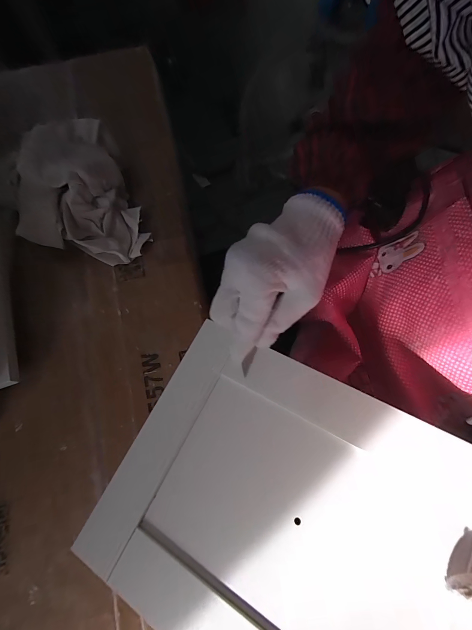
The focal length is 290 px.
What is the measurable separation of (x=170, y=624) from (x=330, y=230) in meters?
0.312

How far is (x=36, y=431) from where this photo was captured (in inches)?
10.58

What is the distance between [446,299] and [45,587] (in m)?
0.407

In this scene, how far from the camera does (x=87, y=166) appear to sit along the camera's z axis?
30.6 cm

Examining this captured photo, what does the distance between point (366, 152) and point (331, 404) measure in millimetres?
209

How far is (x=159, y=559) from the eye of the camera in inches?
8.53

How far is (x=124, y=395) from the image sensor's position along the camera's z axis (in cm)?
27.7

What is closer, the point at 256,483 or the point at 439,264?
the point at 256,483

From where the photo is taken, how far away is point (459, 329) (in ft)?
0.792

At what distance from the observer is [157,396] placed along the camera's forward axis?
274 millimetres

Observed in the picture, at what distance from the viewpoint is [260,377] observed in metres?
0.257

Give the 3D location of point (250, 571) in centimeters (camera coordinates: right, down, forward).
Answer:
(1.0, 18.5, 20.9)

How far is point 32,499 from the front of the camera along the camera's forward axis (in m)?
0.252

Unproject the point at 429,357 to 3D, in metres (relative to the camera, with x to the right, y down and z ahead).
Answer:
(0.179, 0.039, 0.267)

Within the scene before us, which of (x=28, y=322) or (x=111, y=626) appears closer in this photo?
(x=111, y=626)

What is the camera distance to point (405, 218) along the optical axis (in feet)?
1.061

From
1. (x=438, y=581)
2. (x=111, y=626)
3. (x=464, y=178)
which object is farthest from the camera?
(x=464, y=178)

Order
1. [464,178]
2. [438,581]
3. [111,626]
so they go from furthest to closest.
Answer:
1. [464,178]
2. [111,626]
3. [438,581]

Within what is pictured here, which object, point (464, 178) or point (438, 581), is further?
point (464, 178)

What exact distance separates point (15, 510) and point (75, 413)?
0.291 feet

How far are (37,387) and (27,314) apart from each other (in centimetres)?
7.7

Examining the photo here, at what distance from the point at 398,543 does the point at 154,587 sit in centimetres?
17.8

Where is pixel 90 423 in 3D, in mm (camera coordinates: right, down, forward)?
(-135, 101, 268)
